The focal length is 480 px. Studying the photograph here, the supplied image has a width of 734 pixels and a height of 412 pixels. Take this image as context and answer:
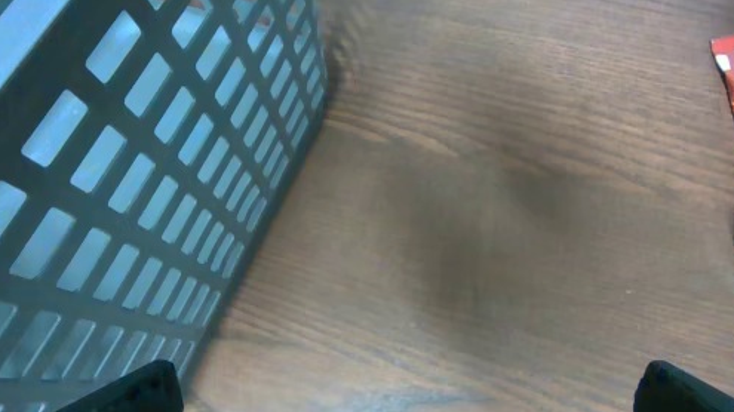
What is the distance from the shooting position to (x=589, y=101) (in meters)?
0.405

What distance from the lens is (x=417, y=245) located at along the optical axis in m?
0.379

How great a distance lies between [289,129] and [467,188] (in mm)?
149

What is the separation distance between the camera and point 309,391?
1.150ft

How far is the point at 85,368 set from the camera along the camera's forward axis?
0.225 m

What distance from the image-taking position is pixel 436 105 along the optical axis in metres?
0.425

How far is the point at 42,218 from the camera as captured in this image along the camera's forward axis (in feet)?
0.579

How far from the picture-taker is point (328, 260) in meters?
0.386

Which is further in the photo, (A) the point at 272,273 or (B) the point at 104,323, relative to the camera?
(A) the point at 272,273

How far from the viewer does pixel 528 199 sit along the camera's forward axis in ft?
1.247

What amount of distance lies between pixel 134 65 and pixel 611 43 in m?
0.399

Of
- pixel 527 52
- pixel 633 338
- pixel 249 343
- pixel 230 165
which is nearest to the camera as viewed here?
pixel 230 165

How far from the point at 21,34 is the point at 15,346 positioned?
11.1 cm

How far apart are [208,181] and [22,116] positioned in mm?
116

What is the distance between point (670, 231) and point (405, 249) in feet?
0.675

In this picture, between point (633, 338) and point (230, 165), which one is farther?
point (633, 338)

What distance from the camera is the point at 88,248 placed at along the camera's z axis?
202mm

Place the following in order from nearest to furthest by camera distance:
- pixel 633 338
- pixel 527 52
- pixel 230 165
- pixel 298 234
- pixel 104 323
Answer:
pixel 104 323 < pixel 230 165 < pixel 633 338 < pixel 298 234 < pixel 527 52

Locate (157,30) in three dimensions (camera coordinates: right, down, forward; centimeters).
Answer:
(-8.2, -6.9, 19.6)

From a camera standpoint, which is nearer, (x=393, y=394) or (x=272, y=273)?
(x=393, y=394)

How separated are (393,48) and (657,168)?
10.00 inches

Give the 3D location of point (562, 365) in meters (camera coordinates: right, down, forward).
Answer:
(0.139, 0.113, 0.330)

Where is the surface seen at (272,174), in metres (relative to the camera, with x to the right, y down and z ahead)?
(-0.067, -0.022, 0.349)
